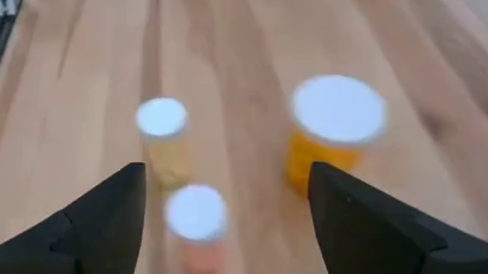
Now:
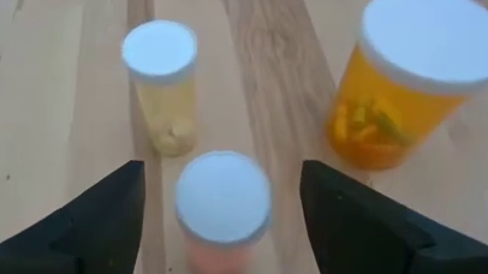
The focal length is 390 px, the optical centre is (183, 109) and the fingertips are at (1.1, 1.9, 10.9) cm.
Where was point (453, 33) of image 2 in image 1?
[350, 109]
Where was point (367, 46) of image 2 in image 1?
[294, 118]
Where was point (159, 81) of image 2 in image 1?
[161, 139]
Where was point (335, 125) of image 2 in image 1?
[290, 167]
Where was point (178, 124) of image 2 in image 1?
[176, 168]
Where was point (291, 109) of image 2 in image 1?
[262, 155]
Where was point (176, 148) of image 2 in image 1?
[174, 184]
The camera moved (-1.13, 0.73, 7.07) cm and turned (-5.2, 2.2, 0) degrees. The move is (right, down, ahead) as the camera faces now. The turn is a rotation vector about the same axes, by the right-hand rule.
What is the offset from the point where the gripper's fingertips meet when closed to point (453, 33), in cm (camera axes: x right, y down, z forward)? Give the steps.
Same point in image 1: (350, 109)
Lens distortion: small
Without the rotation = (350, 109) rotated by (5.2, -2.2, 0) degrees = (333, 74)
Shift in x = 333 − 453 = -120 px
Pixels from centre = 333 − 183 = 150 px
Depth = (focal length × move right − pixels from centre × move ahead) ÷ shift = (390 × (-1.13) − 150 × 7.07) ÷ (-120) = (-440.7 − 1060.5) ÷ (-120) = -1501.2 ÷ (-120) = 12.5 cm
Right of the camera ≈ 8.8 cm
Down from the camera ≈ -2.5 cm
From the fingertips = (right, down, depth) − fingertips = (8.8, -2.5, 12.5) − (1.1, 1.9, 10.9) = (7.7, -4.4, 1.6) cm
Between the fingers? no
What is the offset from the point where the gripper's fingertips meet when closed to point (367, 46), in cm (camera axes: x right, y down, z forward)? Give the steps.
Same point in image 1: (294, 118)
Lens distortion: small
Without the rotation = (294, 118) rotated by (5.2, -2.2, 0) degrees = (278, 83)
Shift in x = 278 − 367 = -89 px
Pixels from centre = 278 − 183 = 95 px
Depth = (focal length × move right − pixels from centre × move ahead) ÷ shift = (390 × (-1.13) − 95 × 7.07) ÷ (-89) = (-440.7 − 671.65) ÷ (-89) = -1112.35 ÷ (-89) = 12.5 cm
Right of the camera = (x − centre x) × depth ÷ focal length = (367 − 183) × 12.5 ÷ 390 = 5.9 cm
Down from the camera = (y − centre y) × depth ÷ focal length = (46 − 109) × 12.5 ÷ 390 = -2.0 cm
From the fingertips = (right, down, depth) − fingertips = (5.9, -2.0, 12.5) − (1.1, 1.9, 10.9) = (4.8, -3.9, 1.6) cm
Between the fingers? no
